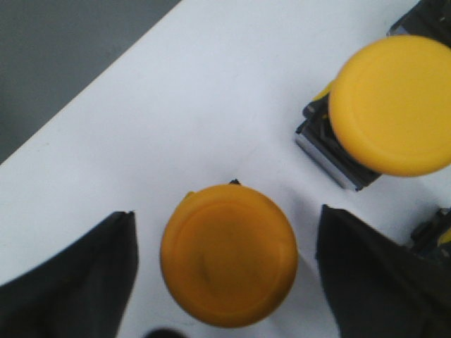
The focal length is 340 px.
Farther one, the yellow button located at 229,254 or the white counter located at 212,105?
the white counter

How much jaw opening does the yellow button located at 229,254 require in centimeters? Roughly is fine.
4 cm

